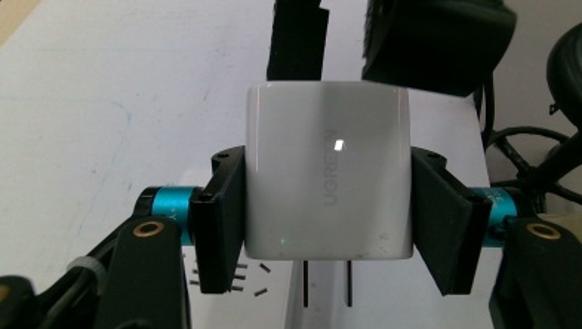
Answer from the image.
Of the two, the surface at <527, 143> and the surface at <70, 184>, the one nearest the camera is the surface at <70, 184>.
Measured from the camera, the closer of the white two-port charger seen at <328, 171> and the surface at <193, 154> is the white two-port charger seen at <328, 171>.
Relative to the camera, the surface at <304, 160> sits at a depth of 7.8 cm.
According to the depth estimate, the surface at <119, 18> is 37.4 cm from the camera.
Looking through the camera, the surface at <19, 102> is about 31.9 cm away.
